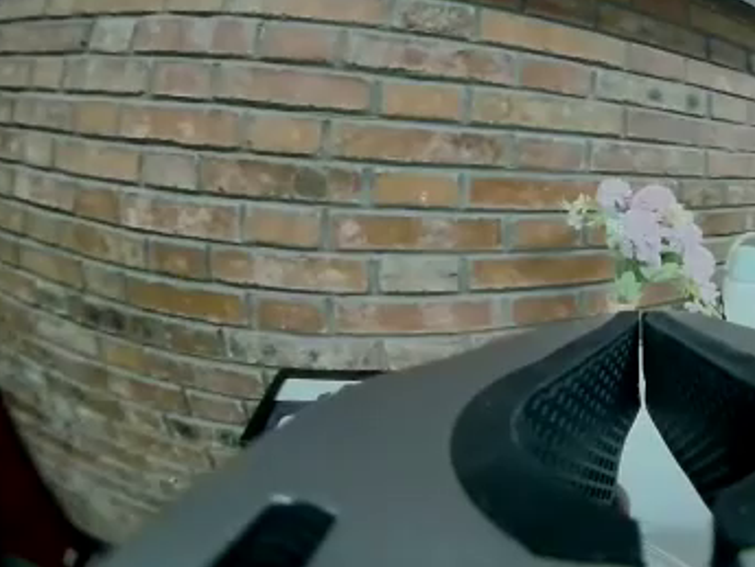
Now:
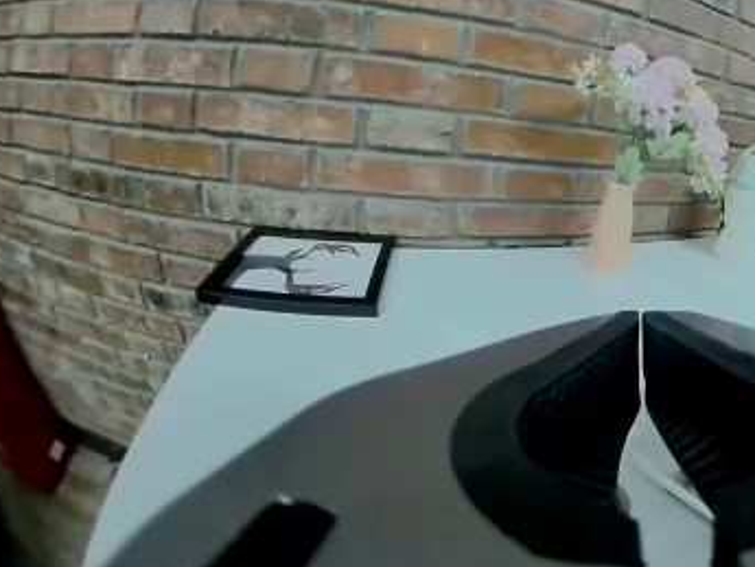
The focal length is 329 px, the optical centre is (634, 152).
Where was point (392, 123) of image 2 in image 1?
[402, 270]
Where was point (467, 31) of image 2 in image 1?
[461, 179]
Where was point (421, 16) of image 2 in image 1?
[417, 169]
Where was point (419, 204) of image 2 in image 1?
[435, 340]
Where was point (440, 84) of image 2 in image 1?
[443, 230]
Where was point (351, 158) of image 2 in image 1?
[366, 304]
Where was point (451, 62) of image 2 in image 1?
[450, 209]
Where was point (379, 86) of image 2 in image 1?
[385, 237]
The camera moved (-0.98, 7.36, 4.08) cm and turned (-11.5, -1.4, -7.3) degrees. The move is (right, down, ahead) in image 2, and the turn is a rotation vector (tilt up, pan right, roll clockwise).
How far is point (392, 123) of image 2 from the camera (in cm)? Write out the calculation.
Match in image 1: (402, 270)
Lens distortion: too large to triangulate
Depth by eye: about 34.9 cm
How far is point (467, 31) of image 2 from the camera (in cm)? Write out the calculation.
Match in image 1: (461, 179)
Lens distortion: too large to triangulate
Depth by eye: about 36.8 cm
